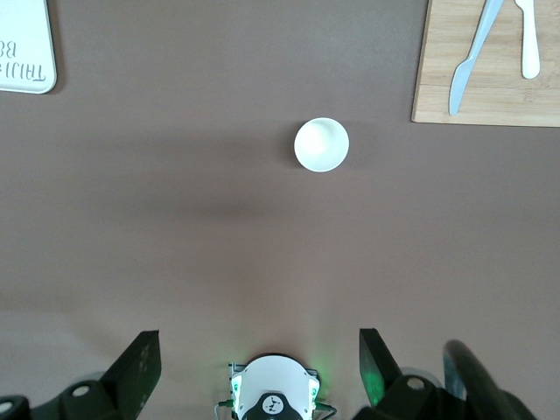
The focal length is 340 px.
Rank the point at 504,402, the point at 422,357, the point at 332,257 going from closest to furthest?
the point at 504,402
the point at 332,257
the point at 422,357

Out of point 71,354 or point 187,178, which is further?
point 71,354

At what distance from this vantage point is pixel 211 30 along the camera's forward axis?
50.4cm

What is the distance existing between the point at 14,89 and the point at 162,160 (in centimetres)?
25.0

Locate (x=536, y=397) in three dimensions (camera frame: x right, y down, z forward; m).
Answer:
(0.547, 0.400, 0.723)

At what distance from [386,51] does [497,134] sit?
0.742ft

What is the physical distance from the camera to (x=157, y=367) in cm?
14.7

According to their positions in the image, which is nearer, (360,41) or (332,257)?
(360,41)

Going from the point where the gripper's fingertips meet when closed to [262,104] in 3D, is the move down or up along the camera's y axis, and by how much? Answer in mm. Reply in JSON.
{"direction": "up", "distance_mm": 230}

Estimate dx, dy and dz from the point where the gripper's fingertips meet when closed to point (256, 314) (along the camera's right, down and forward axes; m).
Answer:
(-0.039, 0.146, 0.510)

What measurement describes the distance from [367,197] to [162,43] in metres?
0.411

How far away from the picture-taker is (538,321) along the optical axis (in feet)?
2.160

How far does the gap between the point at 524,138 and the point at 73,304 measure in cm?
88.0

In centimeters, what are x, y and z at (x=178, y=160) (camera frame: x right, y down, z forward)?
(-17.5, -8.6, 57.3)

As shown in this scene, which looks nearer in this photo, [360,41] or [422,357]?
[360,41]

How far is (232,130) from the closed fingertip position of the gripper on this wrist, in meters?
0.440

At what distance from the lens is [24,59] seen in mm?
520

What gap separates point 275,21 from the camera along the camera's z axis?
498 mm

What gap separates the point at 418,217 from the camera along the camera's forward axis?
59.3cm

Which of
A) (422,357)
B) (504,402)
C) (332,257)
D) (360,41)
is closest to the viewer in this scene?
(504,402)

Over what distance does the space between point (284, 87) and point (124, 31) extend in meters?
0.256

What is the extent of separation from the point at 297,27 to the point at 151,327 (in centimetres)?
62.0

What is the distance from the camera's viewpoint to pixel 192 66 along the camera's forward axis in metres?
0.522

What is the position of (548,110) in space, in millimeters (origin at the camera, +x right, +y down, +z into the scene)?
(412, -156, 519)

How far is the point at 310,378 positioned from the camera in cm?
70.7

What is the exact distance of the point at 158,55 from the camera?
0.518 meters

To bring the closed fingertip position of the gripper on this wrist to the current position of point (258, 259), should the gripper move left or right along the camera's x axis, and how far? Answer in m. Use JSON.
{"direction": "left", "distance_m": 0.033}
